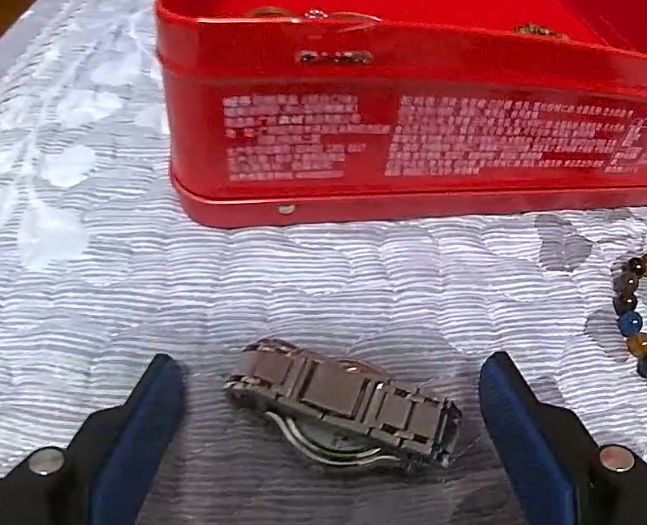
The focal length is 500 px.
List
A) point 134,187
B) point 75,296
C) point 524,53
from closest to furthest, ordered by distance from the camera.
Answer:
point 524,53 < point 75,296 < point 134,187

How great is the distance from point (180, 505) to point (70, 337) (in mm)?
54

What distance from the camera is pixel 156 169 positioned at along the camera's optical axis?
16.0 centimetres

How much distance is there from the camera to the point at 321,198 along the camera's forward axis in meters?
0.14

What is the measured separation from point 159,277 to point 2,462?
6.9 cm

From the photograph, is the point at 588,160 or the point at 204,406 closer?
the point at 204,406

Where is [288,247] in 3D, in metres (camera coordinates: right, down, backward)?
(-0.010, -0.004, -0.147)

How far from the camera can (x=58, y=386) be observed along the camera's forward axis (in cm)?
11.3

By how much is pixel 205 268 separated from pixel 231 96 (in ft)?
0.17

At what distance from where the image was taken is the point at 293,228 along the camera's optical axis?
152 mm

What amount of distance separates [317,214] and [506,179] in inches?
2.37

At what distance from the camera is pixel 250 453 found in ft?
0.36

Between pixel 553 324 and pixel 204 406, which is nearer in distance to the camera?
pixel 204 406

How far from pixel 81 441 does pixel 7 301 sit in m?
0.07

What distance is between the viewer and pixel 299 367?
113 mm

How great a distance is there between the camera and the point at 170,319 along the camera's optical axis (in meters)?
0.13

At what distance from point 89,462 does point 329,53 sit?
0.312 ft

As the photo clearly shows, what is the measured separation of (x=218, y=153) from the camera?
0.408 ft

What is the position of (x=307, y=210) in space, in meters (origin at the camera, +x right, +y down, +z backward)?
(-0.005, -0.015, -0.146)

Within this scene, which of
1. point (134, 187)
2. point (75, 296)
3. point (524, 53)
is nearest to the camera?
point (524, 53)

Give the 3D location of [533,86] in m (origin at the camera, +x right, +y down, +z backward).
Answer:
(0.055, -0.046, -0.117)

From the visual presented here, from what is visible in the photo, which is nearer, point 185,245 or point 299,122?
point 299,122

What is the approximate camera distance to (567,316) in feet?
0.46
